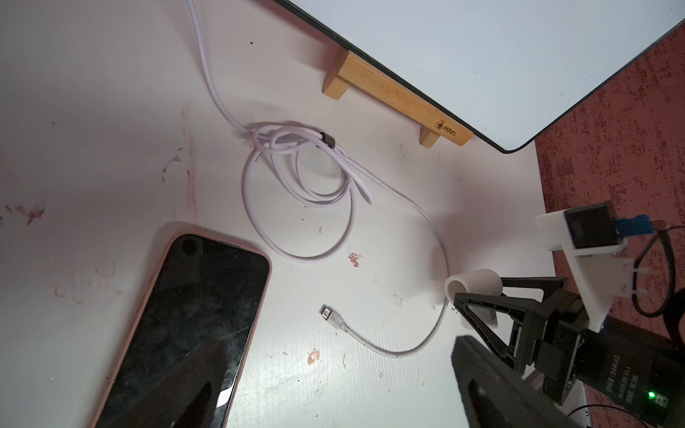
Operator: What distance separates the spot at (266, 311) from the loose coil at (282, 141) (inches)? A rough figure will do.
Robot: 6 in.
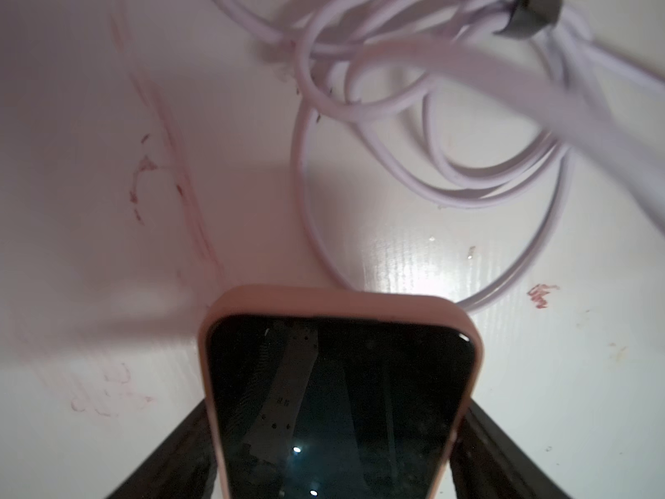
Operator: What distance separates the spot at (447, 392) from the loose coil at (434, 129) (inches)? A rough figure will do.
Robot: 3 in.
